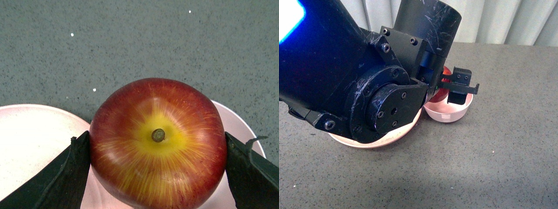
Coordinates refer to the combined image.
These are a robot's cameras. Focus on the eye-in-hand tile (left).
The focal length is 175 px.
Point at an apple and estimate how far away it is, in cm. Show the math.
Position in the image: (165, 104)
Edges: (90, 143), (225, 143)
Size in pixels = 225 - 90 = 135 px
True size ≈ 6.7 cm
Distance = focal length × true size / size in pixels = 175 × 6.7 / 135 = 8.7 cm
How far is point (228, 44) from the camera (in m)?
0.270
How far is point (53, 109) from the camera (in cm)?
17.2
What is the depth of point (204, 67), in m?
0.246
